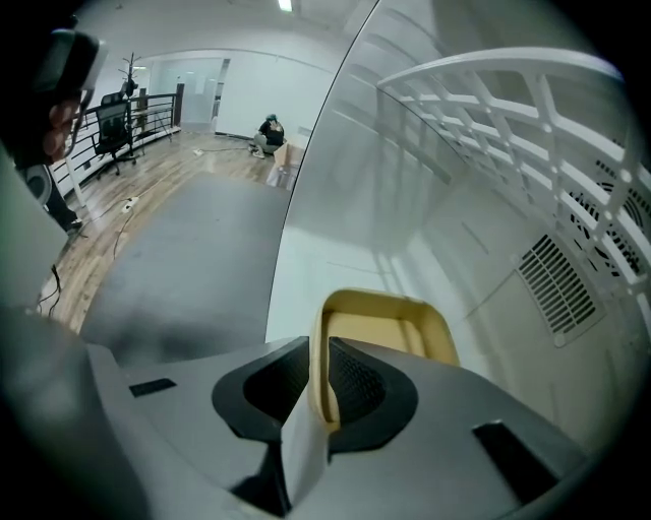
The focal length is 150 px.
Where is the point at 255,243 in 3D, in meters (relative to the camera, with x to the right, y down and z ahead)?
(-0.129, -0.035, 0.274)

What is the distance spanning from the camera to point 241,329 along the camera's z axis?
0.588 ft

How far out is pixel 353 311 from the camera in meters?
0.156

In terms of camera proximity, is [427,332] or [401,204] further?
[401,204]

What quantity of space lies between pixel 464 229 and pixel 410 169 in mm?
108

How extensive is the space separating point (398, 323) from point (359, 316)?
53mm

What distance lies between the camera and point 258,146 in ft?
7.534

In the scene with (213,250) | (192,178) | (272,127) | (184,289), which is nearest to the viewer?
(184,289)

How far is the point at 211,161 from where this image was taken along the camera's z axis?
1824 millimetres

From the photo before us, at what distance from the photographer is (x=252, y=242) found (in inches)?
10.73

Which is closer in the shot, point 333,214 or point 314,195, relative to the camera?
point 314,195

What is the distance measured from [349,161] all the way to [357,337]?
0.630ft

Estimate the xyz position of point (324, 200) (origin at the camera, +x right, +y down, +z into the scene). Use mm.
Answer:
(1, -79, 191)

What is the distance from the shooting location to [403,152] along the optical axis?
0.469ft

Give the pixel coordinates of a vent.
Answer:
(558,284)

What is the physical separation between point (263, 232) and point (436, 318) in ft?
1.055

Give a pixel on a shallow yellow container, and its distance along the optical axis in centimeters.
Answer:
[388, 331], 15.8 centimeters

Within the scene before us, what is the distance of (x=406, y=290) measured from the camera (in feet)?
0.767

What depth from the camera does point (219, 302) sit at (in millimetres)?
187
